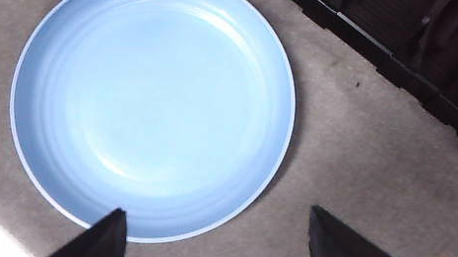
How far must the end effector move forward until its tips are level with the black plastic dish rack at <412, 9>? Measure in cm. 25.9 centimeters
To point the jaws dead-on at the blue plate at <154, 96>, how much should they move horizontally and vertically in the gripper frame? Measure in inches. 1.9 inches to the left / 1.5 inches down
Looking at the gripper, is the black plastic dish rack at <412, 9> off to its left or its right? right
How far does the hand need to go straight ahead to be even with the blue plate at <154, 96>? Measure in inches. 8.5 inches
